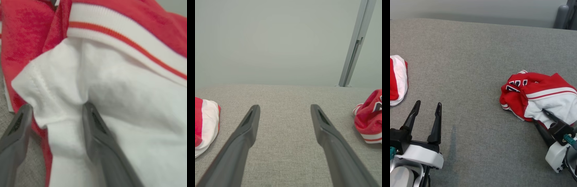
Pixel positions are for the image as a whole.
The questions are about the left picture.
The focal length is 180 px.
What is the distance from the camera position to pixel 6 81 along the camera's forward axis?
0.10 meters

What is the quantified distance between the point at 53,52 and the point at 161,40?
5.2 centimetres

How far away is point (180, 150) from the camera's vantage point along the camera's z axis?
8.2cm

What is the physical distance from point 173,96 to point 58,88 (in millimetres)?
51

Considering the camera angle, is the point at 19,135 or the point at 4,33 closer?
the point at 19,135

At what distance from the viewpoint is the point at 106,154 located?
0.253 ft

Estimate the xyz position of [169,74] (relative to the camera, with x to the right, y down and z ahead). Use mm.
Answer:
(33, -9, 90)

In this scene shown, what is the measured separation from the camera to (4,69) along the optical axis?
0.10 meters

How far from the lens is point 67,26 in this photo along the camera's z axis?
0.10 metres

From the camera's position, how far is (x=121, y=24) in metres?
0.09

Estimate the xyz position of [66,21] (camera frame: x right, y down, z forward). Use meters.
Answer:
(-0.014, -0.039, 0.095)

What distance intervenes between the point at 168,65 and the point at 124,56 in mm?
20

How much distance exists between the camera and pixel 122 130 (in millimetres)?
89

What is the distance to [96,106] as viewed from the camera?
0.10m

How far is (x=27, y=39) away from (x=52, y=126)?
2.23 inches

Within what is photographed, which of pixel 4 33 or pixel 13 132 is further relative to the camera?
pixel 4 33
